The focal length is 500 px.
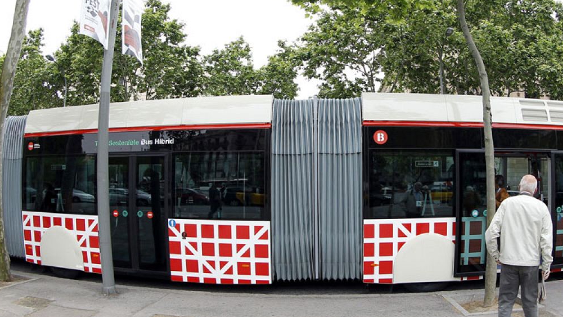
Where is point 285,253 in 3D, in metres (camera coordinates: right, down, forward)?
(0.08, 1.45, 7.83)

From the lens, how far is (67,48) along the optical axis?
2469cm

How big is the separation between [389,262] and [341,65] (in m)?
16.2

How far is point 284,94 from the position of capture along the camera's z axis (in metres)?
27.0

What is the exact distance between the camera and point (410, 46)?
1939cm

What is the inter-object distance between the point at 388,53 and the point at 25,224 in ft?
50.6

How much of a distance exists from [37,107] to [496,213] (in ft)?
93.1

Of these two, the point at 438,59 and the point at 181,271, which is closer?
the point at 181,271

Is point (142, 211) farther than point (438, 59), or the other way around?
point (438, 59)

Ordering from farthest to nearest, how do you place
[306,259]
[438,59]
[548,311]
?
[438,59], [306,259], [548,311]

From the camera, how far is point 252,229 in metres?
7.82

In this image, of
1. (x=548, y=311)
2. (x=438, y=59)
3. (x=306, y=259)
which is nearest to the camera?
(x=548, y=311)

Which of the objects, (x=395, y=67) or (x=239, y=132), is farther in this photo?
(x=395, y=67)

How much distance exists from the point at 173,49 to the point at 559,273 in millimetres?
19187

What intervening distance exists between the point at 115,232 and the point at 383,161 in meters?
4.65

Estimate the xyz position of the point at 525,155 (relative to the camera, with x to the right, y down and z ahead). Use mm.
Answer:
(3915, -45, 7846)

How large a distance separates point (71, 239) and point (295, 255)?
4.12m

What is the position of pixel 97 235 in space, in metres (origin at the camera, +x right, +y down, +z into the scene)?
(-3.15, 1.31, 8.89)

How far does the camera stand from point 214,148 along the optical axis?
26.2ft

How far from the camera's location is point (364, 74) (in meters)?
22.6

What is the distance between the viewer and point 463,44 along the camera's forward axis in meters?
18.3

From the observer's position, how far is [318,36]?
74.7 feet

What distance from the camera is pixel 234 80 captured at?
2635 cm
